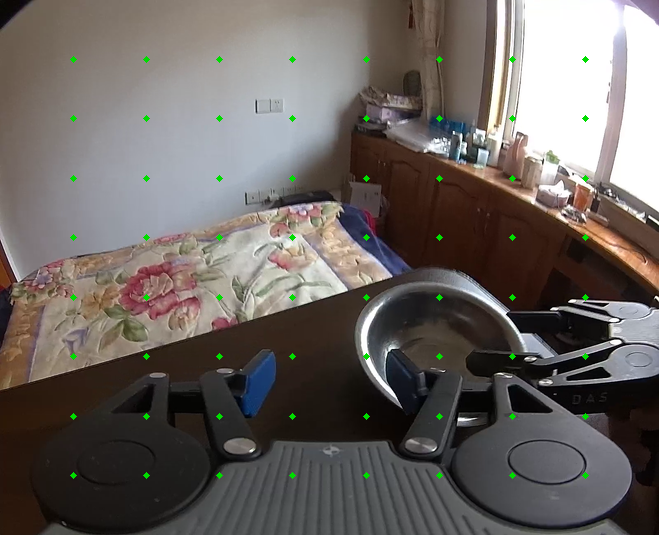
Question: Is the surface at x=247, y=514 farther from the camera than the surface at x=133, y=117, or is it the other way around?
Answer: surface at x=133, y=117

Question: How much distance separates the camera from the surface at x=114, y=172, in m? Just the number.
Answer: 1.293

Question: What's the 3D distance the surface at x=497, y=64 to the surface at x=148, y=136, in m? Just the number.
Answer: 1.894

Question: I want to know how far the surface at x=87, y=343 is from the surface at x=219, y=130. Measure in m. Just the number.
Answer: 1.331

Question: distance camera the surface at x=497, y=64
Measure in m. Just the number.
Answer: 1.129

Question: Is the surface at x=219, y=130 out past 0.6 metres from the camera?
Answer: yes

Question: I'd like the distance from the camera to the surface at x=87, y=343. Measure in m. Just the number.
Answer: 0.616

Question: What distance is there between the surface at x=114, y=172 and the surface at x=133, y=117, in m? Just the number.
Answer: 0.317

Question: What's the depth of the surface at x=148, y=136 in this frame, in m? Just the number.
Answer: 1.294

